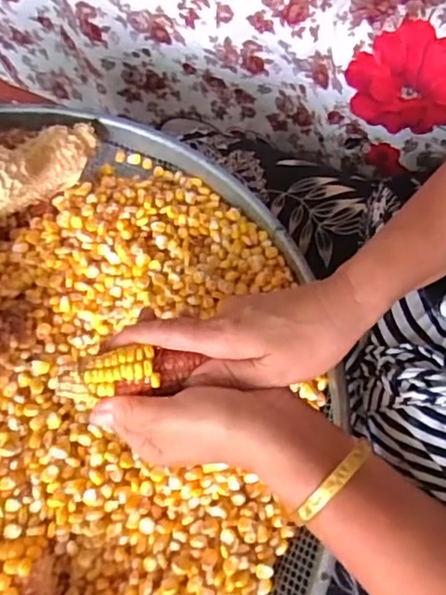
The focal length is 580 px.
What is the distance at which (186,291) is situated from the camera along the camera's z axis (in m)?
0.441

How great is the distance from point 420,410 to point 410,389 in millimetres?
14

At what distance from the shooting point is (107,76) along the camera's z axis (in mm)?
647

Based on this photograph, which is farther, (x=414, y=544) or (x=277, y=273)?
(x=277, y=273)

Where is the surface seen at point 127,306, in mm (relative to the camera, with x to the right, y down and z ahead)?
(-67, 5, 456)

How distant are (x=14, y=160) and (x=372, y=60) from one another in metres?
0.290

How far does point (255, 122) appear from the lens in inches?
25.28

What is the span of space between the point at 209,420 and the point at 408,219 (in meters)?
0.165

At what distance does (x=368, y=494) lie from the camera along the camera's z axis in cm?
30.6

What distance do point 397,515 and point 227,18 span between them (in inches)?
16.65

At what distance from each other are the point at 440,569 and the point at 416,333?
13.7 centimetres

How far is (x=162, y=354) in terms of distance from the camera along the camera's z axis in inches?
14.05

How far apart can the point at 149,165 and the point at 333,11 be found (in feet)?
0.661

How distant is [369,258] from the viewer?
33.1 cm

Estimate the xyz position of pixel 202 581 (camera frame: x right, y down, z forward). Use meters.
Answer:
(-0.009, 0.177, 0.379)

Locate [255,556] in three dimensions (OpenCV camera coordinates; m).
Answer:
(0.024, 0.167, 0.385)

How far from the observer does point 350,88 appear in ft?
1.631

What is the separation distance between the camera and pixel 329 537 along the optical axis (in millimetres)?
304

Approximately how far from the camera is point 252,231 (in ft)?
1.494
